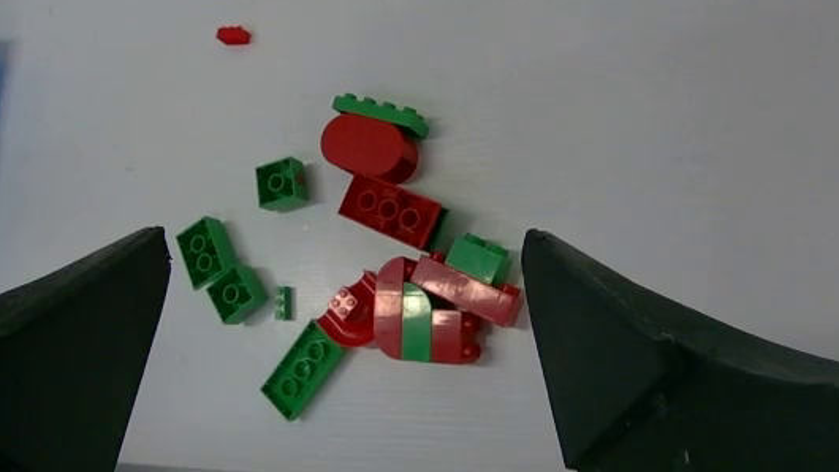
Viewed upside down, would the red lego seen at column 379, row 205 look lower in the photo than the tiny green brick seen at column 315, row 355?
Yes.

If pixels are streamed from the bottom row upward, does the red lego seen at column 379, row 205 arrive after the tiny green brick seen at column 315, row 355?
Yes.

